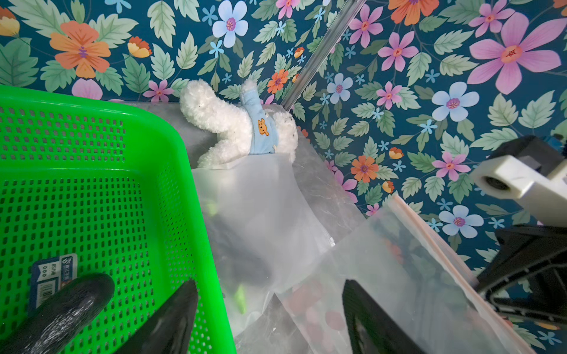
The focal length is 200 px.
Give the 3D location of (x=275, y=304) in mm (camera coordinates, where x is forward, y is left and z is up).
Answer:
(336, -3, -202)

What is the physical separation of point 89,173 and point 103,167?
19mm

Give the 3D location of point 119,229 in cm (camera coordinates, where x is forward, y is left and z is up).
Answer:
(27.4, 21.3, -6.6)

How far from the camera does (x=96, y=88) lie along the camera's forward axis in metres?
0.371

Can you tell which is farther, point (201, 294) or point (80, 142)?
point (80, 142)

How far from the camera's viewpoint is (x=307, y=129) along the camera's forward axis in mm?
778

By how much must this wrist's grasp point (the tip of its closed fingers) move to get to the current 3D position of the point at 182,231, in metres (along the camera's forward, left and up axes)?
(0.155, 0.115, -0.013)

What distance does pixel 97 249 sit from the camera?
9.86 inches

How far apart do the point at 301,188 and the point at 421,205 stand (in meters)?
0.369

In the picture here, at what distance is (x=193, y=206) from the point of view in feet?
0.801

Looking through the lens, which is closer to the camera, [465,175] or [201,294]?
[201,294]

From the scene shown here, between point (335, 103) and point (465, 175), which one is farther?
point (335, 103)

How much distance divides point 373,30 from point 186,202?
0.665 meters

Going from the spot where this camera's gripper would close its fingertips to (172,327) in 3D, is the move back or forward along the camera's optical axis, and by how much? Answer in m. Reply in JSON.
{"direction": "back", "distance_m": 0.024}

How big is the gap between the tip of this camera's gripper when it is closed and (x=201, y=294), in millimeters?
147

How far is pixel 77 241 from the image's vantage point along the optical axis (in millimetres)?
244

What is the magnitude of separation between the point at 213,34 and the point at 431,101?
564mm

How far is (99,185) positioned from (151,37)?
0.867 ft

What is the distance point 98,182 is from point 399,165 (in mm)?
714

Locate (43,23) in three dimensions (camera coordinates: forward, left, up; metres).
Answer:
(0.274, 0.320, 0.202)

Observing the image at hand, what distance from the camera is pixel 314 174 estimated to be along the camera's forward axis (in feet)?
1.999

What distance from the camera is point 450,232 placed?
554 mm

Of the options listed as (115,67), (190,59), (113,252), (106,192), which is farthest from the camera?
(190,59)

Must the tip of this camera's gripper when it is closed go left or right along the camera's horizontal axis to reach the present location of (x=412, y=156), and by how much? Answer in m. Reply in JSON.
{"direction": "right", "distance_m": 0.405}

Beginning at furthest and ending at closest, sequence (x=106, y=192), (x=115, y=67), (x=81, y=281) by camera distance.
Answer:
(x=115, y=67) > (x=106, y=192) > (x=81, y=281)

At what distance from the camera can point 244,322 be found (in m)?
0.278

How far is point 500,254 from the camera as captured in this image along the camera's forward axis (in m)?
0.174
